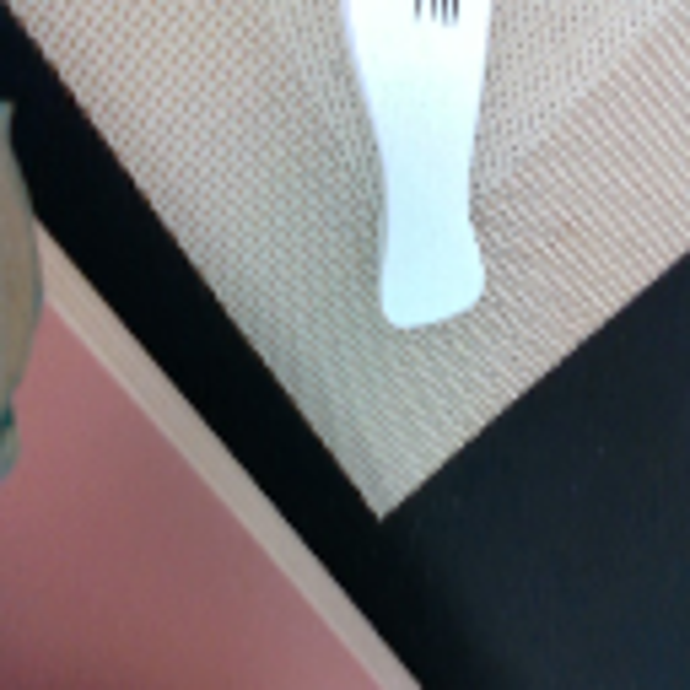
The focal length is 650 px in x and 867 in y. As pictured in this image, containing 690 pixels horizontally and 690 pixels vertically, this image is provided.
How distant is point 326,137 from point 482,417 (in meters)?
0.074

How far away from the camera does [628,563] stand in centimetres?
20.6

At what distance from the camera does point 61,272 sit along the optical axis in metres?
0.130

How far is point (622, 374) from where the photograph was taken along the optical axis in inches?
7.02

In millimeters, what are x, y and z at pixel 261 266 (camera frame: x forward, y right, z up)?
(165, -21, 16)

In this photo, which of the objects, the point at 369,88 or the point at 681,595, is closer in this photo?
the point at 369,88

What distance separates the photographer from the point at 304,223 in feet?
0.526

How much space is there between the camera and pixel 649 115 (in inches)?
5.92

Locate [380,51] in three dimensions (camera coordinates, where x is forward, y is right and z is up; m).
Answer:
(0.126, 0.007, 0.043)

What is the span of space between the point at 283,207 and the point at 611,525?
12.3 centimetres

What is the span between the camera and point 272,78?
14.7 cm

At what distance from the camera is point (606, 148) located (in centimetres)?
15.3

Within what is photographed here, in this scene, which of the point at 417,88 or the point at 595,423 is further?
the point at 595,423

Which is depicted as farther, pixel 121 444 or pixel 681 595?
pixel 681 595

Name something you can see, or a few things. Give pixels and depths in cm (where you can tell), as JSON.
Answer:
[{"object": "pink board", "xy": [110, 541]}, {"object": "black worktop", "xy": [541, 514], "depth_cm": 19.9}]

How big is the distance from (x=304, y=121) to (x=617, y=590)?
0.489 feet

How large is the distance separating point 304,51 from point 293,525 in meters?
0.106

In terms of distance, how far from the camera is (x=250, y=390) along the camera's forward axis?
181 millimetres
